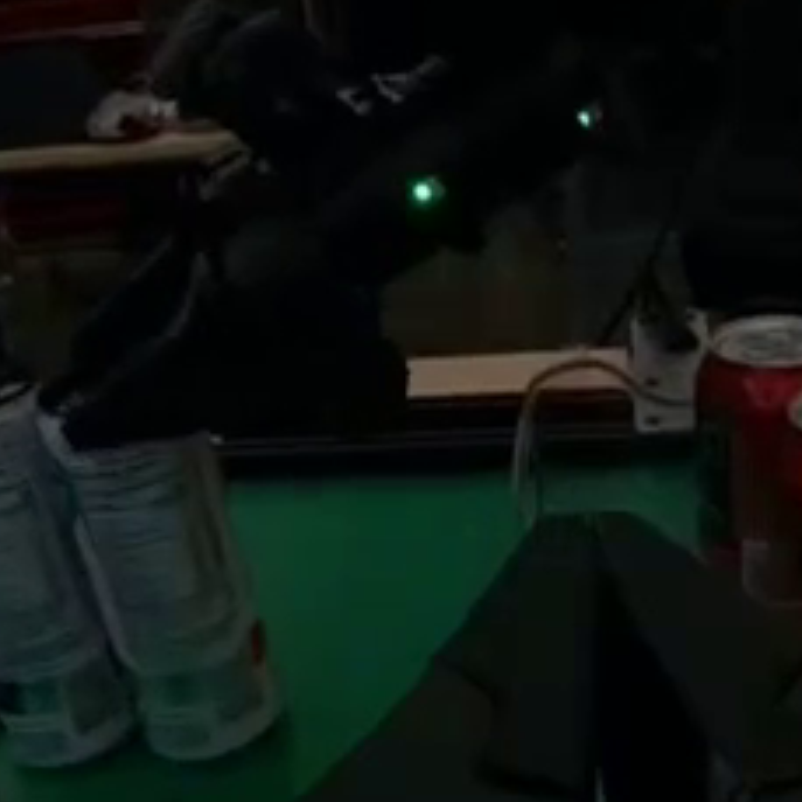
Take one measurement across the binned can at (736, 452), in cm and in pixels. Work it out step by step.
True size ≈ 10.2 cm
Edge pixels: (700, 533), (800, 316)
Apparent size = sqrt((800 - 700)^2 + (533 - 316)^2) = 239 px
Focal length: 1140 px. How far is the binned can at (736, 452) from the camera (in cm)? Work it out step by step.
Depth = focal length * true size / apparent size = 1140 * 10.2 / 239 = 48.7 cm
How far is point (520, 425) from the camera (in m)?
0.678
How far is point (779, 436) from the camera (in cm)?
41.1
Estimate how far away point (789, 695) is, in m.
0.068
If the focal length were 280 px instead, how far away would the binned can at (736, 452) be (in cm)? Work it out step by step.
Depth = focal length * true size / apparent size = 280 * 10.2 / 239 = 11.9 cm
